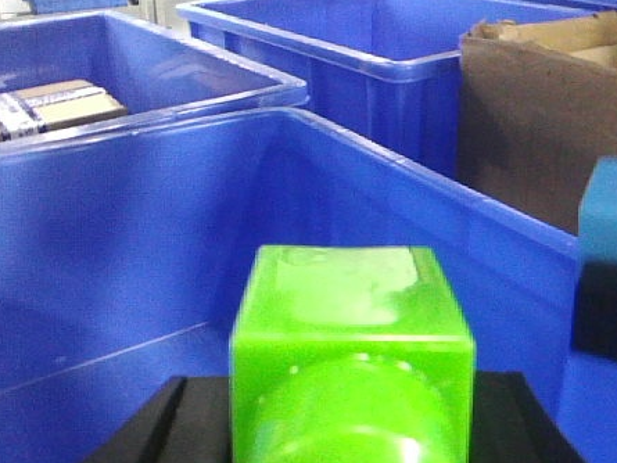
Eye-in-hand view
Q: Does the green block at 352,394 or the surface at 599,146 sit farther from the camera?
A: The surface at 599,146.
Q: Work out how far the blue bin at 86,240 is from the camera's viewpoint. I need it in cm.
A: About 44.1 cm.
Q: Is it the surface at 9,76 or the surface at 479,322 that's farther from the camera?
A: The surface at 9,76.
